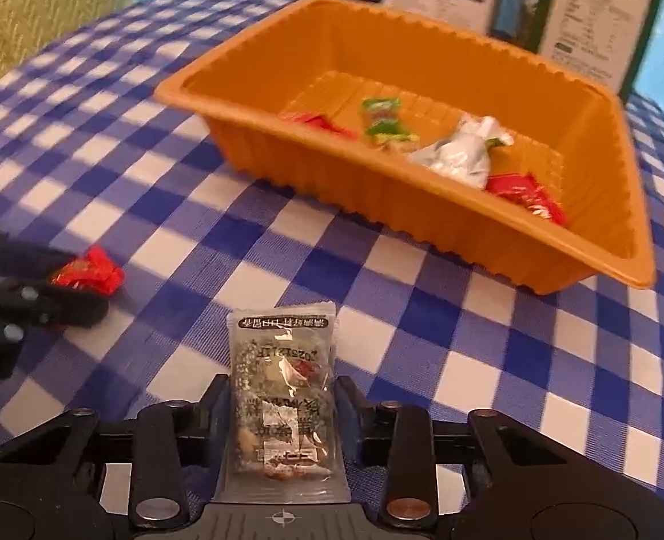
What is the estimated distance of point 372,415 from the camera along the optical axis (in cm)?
9.9

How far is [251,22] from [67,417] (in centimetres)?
49.3

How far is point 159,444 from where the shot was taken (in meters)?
0.072

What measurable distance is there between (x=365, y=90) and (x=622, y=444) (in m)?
0.315

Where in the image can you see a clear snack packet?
[282,402]

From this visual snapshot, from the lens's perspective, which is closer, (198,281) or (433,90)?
(198,281)

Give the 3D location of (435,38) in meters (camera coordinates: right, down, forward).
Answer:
(0.088, -0.186, 0.304)

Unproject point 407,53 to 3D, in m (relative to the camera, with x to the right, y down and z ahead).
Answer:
(0.067, -0.179, 0.321)

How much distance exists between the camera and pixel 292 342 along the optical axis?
0.145 meters

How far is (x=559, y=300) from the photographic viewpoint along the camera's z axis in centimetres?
22.4

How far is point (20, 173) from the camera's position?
0.250m

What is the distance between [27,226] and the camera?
8.64 inches

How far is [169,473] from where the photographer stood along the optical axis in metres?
0.063

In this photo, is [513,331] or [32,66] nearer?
[513,331]

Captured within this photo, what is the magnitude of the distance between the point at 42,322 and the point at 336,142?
0.476 feet

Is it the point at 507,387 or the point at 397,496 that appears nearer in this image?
the point at 397,496

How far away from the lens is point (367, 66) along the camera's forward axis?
1.119ft

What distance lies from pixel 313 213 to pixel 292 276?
4.7cm
